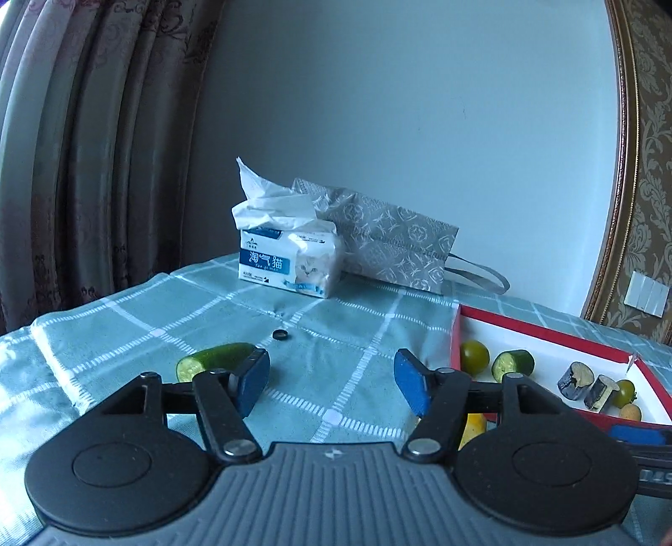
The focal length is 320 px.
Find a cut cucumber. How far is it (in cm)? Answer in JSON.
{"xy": [519, 360], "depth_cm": 26.3}
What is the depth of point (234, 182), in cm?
91.8
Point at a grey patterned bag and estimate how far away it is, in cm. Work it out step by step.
Position in the image: (397, 245)
Opposite edges: (385, 281), (410, 210)
Apparent size = sqrt((410 - 385)^2 + (281 - 210)^2) = 75 px
Real size: about 12.2 cm
Depth = focal length * real size / apparent size = 320 * 12.2 / 75 = 52.1 cm
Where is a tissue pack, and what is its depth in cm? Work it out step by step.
Position in the image: (302, 262)
Opposite edges: (287, 289), (292, 230)
Apparent size = sqrt((292 - 287)^2 + (289 - 230)^2) = 59 px
Real size: about 8.0 cm
Depth = focal length * real size / apparent size = 320 * 8.0 / 59 = 43.4 cm
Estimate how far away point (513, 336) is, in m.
0.367
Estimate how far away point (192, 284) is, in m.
0.383
